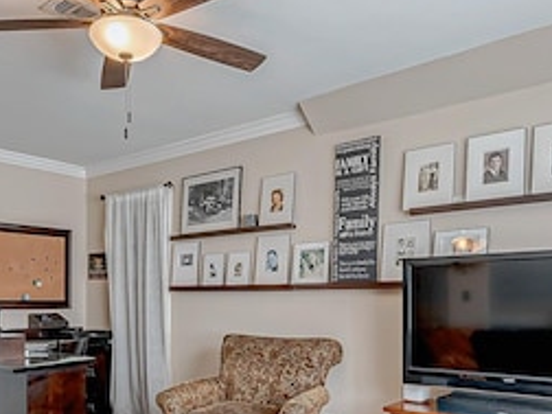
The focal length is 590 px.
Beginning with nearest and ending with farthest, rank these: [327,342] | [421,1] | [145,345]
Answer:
[421,1], [327,342], [145,345]

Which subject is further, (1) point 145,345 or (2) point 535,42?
(1) point 145,345

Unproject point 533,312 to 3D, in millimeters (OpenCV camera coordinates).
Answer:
(1139, 497, 2750)

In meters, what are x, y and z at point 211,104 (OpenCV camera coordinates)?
(-0.43, -0.62, 3.84)

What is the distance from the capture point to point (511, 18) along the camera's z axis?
290 cm

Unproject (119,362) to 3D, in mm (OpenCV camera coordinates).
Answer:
(-1355, 1341, 4754)

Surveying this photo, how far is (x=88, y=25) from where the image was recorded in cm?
236

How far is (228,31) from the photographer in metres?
2.89

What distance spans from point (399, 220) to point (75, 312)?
3143 millimetres

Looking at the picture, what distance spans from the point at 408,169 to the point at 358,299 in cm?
81

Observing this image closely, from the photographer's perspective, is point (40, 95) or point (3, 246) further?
point (3, 246)

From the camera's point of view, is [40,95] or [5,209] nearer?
[40,95]

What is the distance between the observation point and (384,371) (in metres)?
3.46

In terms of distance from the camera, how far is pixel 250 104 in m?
3.88

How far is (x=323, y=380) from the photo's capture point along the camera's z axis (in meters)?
3.32

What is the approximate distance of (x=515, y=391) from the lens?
2.75 meters

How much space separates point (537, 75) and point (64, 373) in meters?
3.05

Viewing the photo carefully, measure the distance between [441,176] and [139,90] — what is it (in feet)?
5.93

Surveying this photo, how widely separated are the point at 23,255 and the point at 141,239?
3.40 ft

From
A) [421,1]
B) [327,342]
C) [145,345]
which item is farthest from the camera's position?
[145,345]

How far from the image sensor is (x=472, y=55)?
127 inches

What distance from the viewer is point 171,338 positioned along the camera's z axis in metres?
4.56

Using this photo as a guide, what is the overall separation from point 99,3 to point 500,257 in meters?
2.04
